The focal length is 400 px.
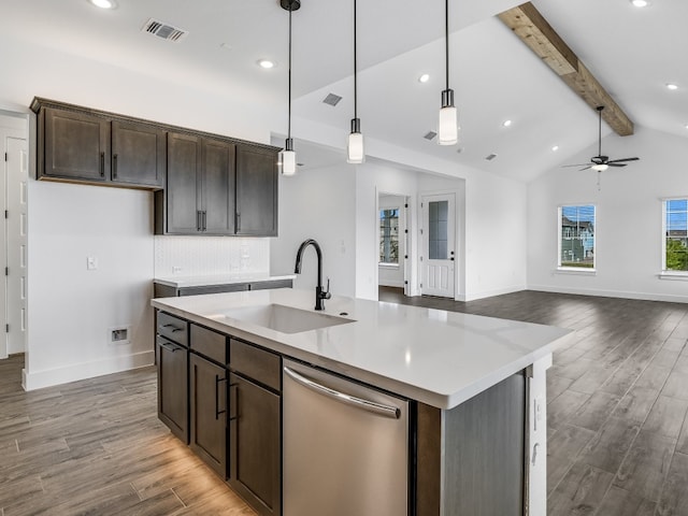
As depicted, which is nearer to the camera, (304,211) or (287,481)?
(287,481)

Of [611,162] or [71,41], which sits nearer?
[71,41]

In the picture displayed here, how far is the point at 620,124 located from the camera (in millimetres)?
7949

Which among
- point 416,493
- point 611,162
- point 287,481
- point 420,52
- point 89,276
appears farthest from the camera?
point 611,162

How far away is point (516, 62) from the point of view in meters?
5.22

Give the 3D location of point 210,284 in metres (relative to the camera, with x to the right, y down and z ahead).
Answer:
(-1.24, 0.24, 3.75)

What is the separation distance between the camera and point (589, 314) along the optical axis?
6.85m

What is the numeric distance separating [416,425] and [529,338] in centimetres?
67

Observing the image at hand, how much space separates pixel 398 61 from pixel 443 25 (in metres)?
1.71

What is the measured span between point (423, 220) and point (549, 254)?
137 inches

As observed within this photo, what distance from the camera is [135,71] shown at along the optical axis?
12.1 ft

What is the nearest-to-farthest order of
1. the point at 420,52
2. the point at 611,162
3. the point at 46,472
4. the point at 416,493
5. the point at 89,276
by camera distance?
the point at 416,493
the point at 46,472
the point at 89,276
the point at 420,52
the point at 611,162

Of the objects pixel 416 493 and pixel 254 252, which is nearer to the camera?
pixel 416 493

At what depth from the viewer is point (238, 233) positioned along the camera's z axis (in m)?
4.31

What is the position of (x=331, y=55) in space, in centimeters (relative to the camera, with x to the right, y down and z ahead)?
(-10, -164, 328)

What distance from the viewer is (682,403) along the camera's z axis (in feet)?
10.0

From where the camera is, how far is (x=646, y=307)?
754 centimetres

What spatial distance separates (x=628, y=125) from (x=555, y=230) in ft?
8.90

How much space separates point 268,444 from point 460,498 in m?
0.78

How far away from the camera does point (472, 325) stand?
1.76m

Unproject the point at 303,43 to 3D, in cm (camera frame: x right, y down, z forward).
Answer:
(-31, -163, 308)

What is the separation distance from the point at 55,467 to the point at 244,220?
8.85 ft

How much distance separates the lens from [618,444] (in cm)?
245
